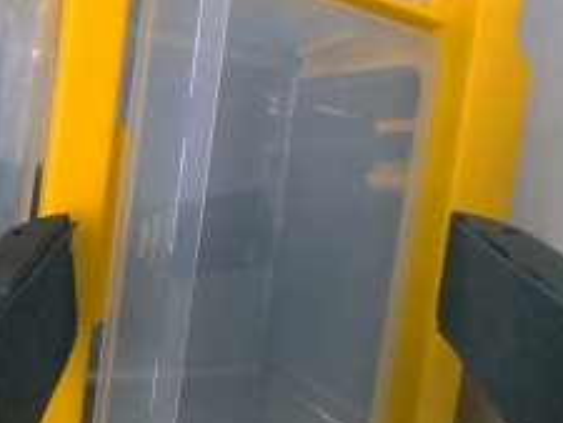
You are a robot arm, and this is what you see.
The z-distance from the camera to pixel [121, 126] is 4.1 in.
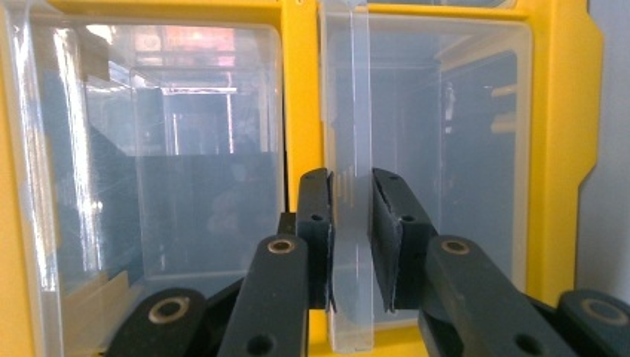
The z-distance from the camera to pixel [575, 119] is 4.7 in.
